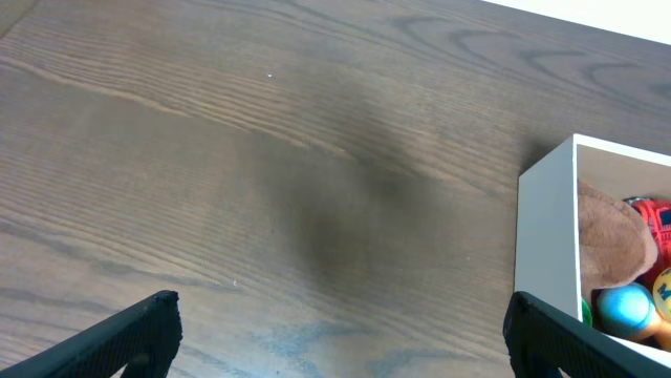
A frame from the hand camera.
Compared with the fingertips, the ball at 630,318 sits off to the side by 10.9 inches right.
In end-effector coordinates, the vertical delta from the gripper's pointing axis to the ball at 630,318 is 7.0 inches down.
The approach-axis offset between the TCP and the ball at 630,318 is 6.4 inches.
